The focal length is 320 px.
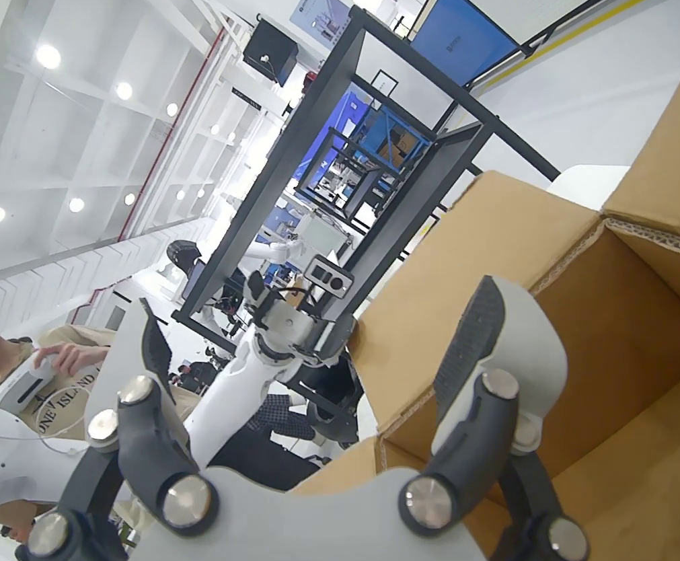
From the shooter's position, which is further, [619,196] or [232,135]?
[232,135]

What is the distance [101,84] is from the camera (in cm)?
376.5

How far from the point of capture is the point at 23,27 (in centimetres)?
280.2

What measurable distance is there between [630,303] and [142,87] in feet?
18.71

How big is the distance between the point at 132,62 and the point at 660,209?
543.1 centimetres

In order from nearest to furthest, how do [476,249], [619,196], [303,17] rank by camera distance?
1. [619,196]
2. [476,249]
3. [303,17]

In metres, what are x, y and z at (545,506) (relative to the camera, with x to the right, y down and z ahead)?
(0.044, 0.049, 0.072)

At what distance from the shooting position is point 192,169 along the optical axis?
206.44 inches

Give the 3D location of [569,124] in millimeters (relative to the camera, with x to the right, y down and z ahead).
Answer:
(1262, -848, 1762)

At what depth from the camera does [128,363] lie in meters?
0.09

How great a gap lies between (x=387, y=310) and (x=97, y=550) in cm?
32.5

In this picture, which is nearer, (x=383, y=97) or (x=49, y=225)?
(x=383, y=97)

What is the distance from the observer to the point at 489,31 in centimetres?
287.3

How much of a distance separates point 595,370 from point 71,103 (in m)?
5.32

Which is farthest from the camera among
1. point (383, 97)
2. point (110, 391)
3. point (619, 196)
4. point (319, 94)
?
point (383, 97)

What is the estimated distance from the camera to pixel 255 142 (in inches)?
205.11

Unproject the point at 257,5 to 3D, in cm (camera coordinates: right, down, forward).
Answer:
(-85.6, -282.1, 311.1)

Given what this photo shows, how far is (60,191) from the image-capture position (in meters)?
3.99

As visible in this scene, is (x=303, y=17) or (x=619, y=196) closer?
(x=619, y=196)

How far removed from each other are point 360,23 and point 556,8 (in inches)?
113.50

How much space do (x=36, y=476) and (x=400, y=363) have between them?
1.734ft

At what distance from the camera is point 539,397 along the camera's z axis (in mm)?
79

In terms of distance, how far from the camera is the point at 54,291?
4.02 meters
